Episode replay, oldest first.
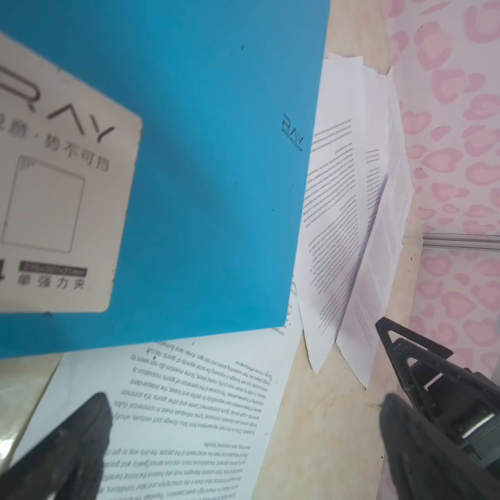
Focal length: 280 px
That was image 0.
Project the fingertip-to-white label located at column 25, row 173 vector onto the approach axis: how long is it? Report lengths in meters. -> 0.034 meters.
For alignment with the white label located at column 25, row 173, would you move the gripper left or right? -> Left.
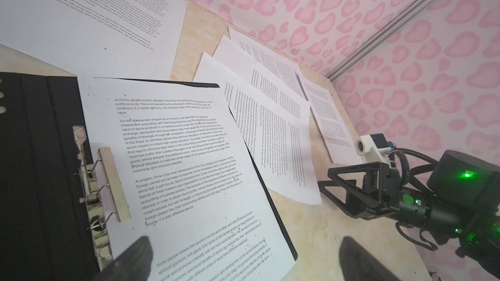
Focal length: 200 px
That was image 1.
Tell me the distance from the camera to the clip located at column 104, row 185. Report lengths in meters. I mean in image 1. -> 0.175 meters.
